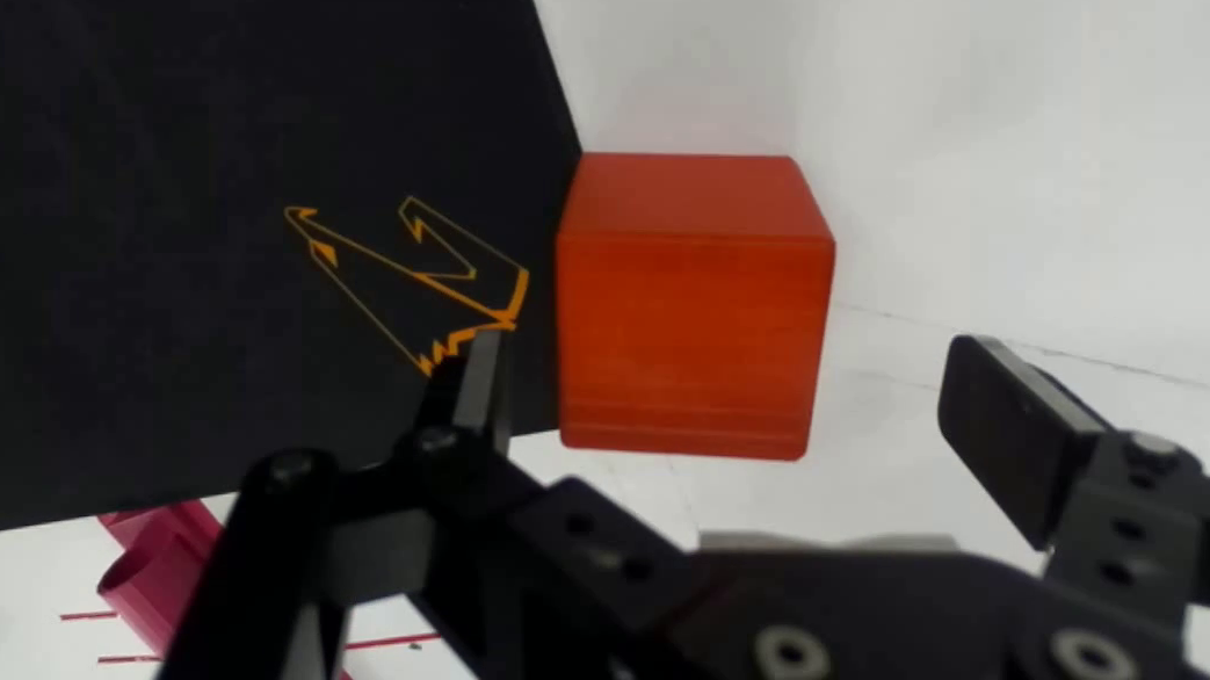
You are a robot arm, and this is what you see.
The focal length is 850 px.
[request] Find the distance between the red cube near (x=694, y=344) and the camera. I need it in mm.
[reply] Roughly 163 mm.
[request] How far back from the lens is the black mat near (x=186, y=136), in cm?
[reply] Estimated at 21.9 cm.
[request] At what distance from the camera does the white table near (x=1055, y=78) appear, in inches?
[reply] I'd estimate 7.4 in.
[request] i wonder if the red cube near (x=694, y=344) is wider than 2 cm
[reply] yes
